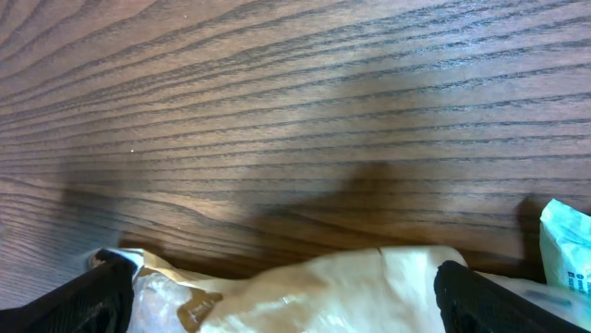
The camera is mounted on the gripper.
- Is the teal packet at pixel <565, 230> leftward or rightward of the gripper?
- right
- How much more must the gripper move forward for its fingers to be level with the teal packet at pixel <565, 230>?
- 0.5 inches
